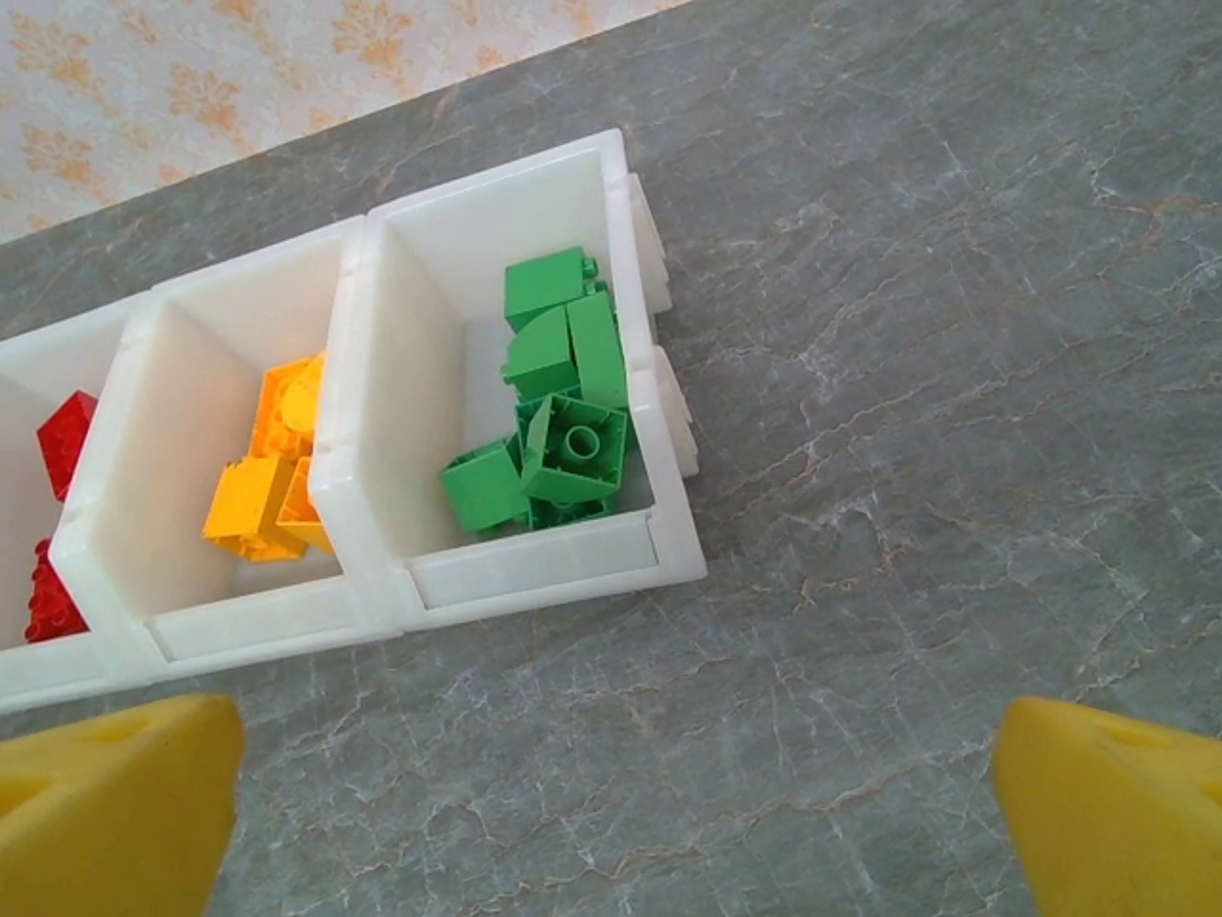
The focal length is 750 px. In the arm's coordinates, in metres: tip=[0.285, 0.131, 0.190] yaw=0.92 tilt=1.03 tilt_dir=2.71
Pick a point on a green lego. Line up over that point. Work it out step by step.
Green lego: at (575, 447)
Going straight down, the gripper lands at: (810, 830)
Error right in the picture: about -0.065 m
Error up in the picture: about 0.132 m
Picture right, in the arm's axes = (cos(yaw), sin(yaw)) = (cos(0.92), sin(0.92)) = (0.606, 0.796)
Picture up, in the arm's axes = (-sin(yaw), cos(yaw)) = (-0.796, 0.606)
Move = error right * picture right + error up * picture up = -0.065 * (0.606, 0.796) + 0.132 * (-0.796, 0.606) = (-0.144, 0.028) m
New position = tip + move = (0.285, 0.131) + (-0.144, 0.028) = (0.141, 0.159) m
Length of the move = sqrt((-0.144)^2 + 0.028^2) = 0.147 m
Already lined up (within 0.02 m)? 0.147 >= 0.02, so no
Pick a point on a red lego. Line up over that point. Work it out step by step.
Red lego: at (62, 438)
Going straight down, the gripper lands at: (810, 830)
Error right in the picture: about -0.347 m
Error up in the picture: about 0.186 m
Picture right, in the arm's axes = (cos(yaw), sin(yaw)) = (cos(0.92), sin(0.92)) = (0.606, 0.796)
Picture up, in the arm's axes = (-sin(yaw), cos(yaw)) = (-0.796, 0.606)
Move = error right * picture right + error up * picture up = -0.347 * (0.606, 0.796) + 0.186 * (-0.796, 0.606) = (-0.358, -0.163) m
New position = tip + move = (0.285, 0.131) + (-0.358, -0.163) = (-0.073, -0.032) m
Length of the move = sqrt((-0.358)^2 + (-0.163)^2) = 0.393 m
Already lined up (within 0.02 m)? 0.393 >= 0.02, so no
